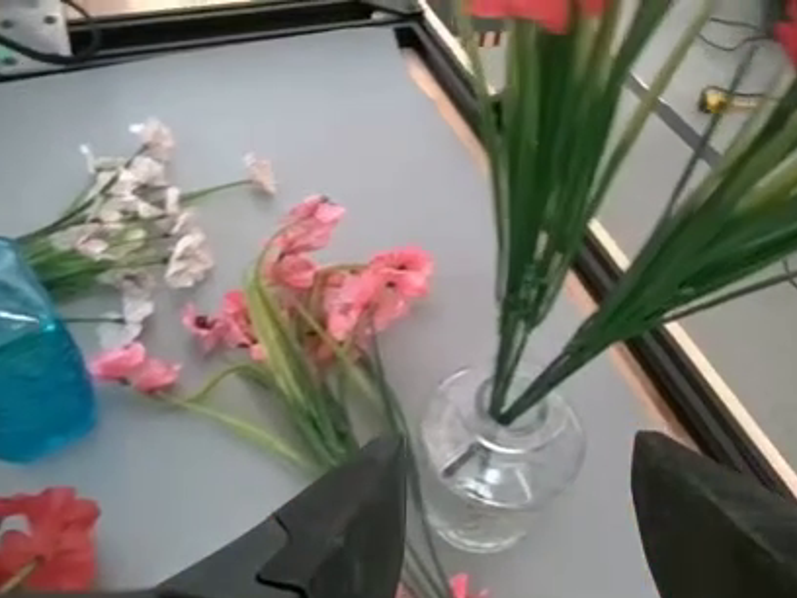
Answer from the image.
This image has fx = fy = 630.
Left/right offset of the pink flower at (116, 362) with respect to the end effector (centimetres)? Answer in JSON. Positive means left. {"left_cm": 19.6}
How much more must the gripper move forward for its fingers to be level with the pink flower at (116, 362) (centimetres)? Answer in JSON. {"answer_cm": 21.6}
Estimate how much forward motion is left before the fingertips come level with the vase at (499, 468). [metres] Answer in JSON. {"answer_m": 0.134}
